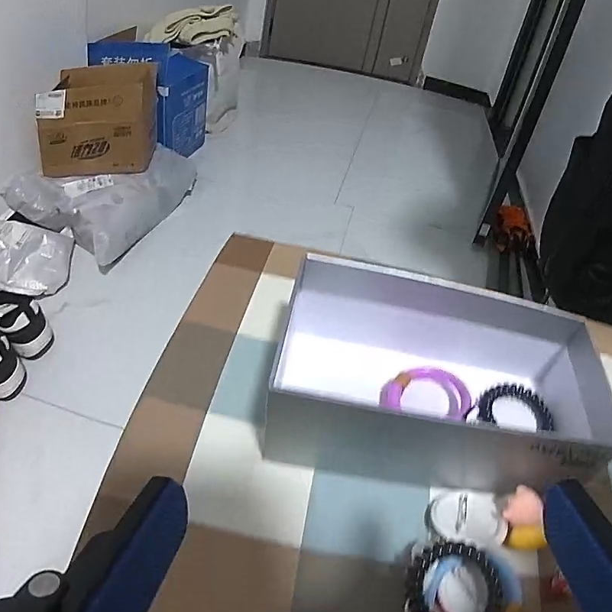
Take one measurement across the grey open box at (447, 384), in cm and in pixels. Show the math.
True span ≈ 11.5 cm
Edges: (429, 484), (465, 285)
Apparent span = √((465 - 429)² + (484 - 285)²) = 202 px
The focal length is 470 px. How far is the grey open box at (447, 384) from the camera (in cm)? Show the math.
Depth = focal length × true span / apparent span = 470 × 11.5 / 202 = 26.8 cm
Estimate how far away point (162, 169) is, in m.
0.984
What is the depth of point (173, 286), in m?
0.899
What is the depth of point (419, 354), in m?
0.305
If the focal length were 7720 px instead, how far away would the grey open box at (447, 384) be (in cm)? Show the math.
Depth = focal length × true span / apparent span = 7720 × 11.5 / 202 = 439.5 cm
